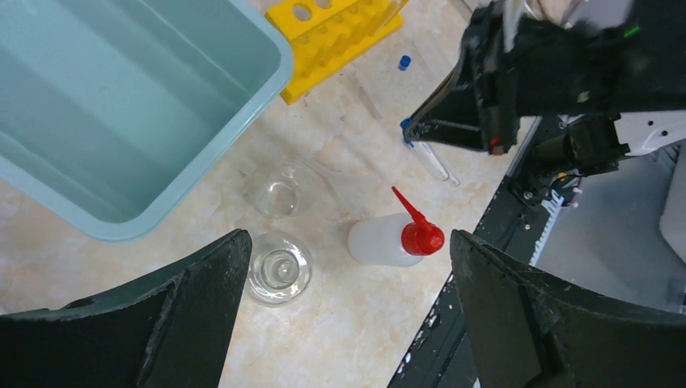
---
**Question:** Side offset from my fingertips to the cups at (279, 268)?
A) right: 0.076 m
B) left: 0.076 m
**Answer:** B

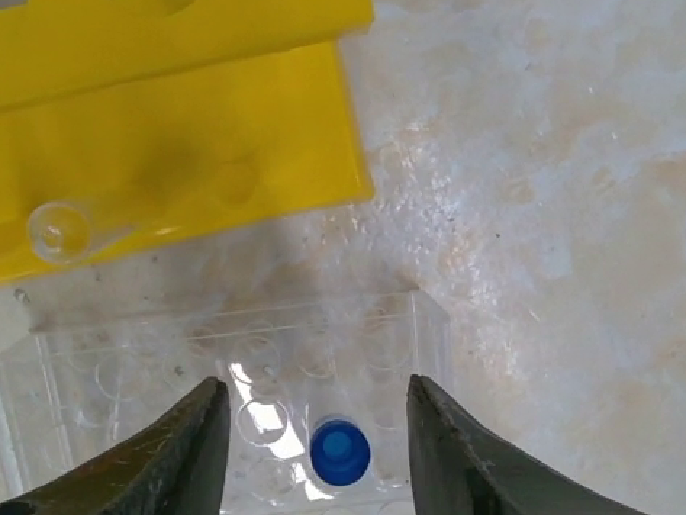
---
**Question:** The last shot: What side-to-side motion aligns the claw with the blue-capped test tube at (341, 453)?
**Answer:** right: 0.005 m

